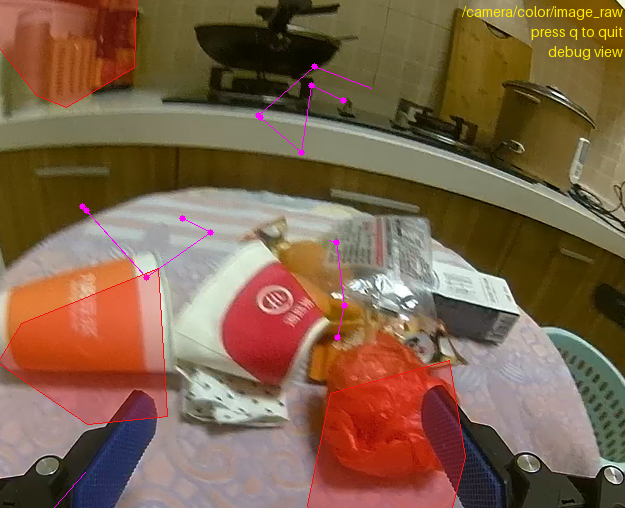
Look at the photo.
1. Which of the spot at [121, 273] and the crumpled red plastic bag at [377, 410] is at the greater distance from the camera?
the spot at [121, 273]
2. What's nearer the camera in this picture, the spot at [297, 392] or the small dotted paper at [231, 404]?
the small dotted paper at [231, 404]
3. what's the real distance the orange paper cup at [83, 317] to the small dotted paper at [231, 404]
9.8 cm
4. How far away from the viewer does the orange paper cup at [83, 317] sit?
15.9 cm
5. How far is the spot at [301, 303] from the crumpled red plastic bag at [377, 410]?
7.4 cm
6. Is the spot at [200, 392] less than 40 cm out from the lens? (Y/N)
Y
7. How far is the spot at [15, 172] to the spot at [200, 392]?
55.0 cm
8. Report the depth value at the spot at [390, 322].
24.1 cm
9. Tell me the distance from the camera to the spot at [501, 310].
26.8 cm
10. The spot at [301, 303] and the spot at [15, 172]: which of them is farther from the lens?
the spot at [15, 172]
